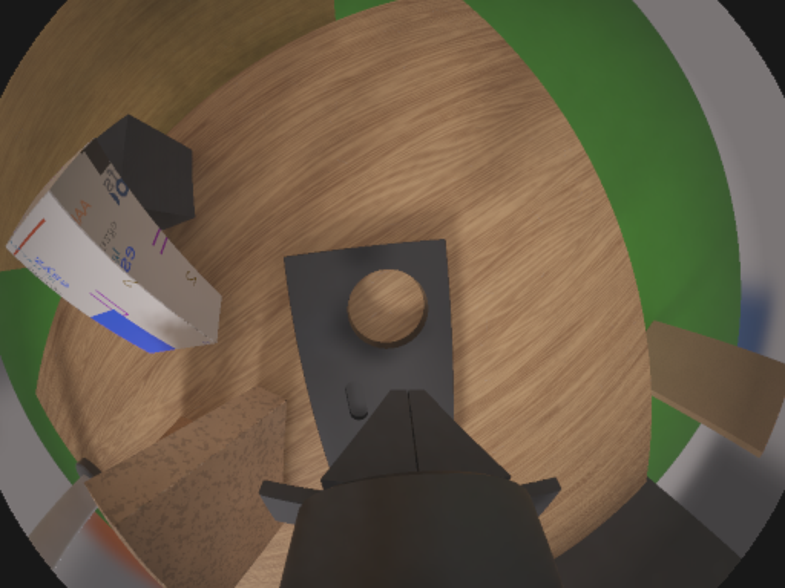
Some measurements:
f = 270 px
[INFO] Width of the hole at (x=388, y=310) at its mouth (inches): 1.9
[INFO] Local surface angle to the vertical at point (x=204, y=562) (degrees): 18
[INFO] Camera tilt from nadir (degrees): 10
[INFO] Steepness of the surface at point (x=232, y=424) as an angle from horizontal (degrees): 90
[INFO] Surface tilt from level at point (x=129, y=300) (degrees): 51
